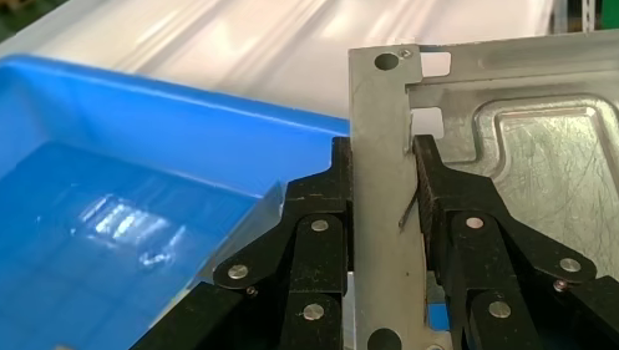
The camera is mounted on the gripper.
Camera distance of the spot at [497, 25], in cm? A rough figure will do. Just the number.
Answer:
53
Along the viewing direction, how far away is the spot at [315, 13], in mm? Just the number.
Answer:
654
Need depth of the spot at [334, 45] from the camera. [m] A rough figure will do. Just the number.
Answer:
0.59
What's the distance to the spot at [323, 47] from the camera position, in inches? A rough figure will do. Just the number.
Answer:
23
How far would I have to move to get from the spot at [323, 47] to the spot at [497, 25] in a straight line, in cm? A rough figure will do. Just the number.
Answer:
19
